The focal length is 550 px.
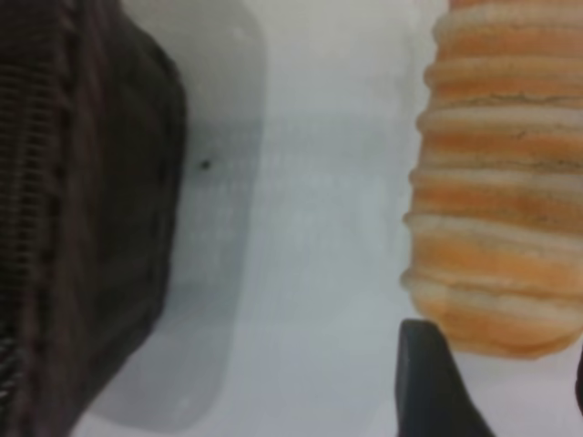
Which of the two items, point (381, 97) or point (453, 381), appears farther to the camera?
point (381, 97)

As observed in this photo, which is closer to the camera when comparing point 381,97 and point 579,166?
point 579,166

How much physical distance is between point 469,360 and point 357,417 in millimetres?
49

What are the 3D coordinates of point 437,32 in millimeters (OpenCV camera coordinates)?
(50, -63, 184)

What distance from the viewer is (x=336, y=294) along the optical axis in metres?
0.22

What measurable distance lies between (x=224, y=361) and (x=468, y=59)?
0.15 m

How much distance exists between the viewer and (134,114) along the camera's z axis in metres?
0.19

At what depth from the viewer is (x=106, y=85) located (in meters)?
0.16

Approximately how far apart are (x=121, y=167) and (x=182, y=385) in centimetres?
11.2

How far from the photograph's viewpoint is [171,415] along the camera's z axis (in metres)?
0.25

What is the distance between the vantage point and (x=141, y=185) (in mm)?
205

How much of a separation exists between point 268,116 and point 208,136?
0.03 metres

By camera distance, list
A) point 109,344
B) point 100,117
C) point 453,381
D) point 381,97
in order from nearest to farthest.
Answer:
point 453,381, point 100,117, point 109,344, point 381,97

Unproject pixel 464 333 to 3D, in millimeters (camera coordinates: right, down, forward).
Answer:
(56, 35, 175)

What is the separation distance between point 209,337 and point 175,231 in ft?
0.16

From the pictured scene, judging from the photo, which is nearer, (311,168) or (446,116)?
(446,116)

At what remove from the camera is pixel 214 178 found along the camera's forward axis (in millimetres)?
246

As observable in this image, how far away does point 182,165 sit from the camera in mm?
251

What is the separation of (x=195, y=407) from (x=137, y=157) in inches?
4.55

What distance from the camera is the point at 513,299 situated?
0.538ft

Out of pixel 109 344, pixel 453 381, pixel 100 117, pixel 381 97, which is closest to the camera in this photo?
pixel 453 381

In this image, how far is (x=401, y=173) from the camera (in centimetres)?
21.6

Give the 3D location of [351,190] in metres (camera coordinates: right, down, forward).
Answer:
(0.026, -0.013, 0.223)
